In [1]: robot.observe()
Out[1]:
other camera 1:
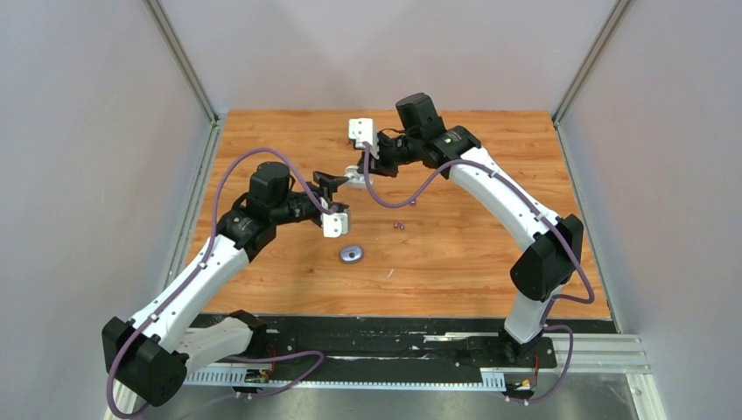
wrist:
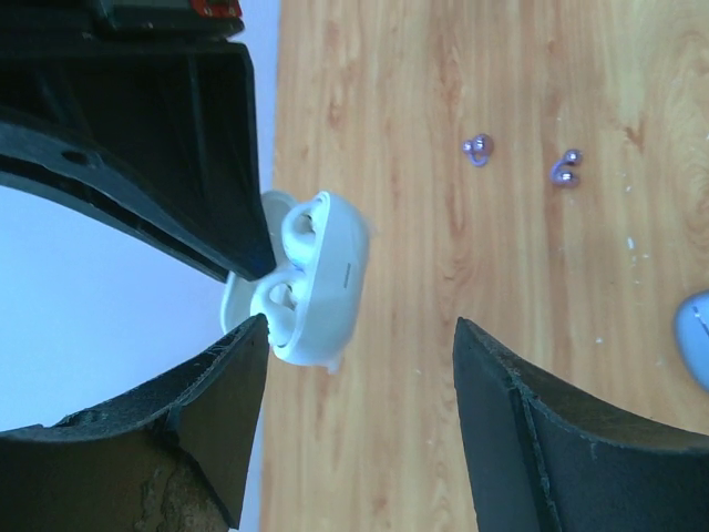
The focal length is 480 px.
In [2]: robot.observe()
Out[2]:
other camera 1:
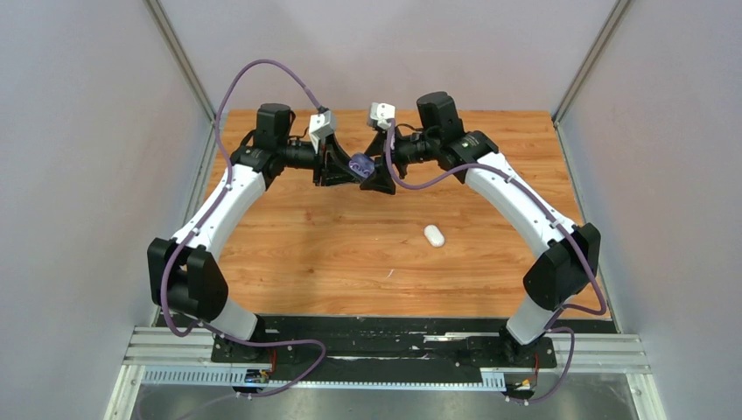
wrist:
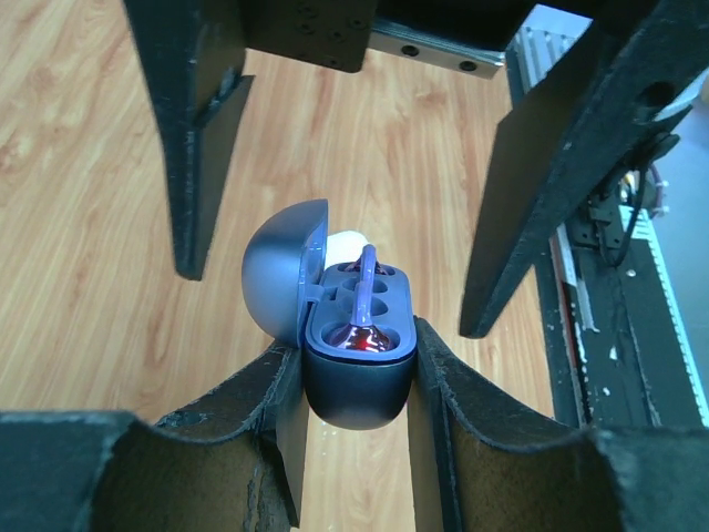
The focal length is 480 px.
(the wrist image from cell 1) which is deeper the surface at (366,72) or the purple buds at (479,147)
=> The surface at (366,72).
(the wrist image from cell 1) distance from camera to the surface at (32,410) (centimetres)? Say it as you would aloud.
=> Fifty-one centimetres.
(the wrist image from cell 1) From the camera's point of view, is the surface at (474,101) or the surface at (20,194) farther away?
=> The surface at (20,194).
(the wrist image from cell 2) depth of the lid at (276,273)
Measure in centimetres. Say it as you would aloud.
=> Eleven centimetres.
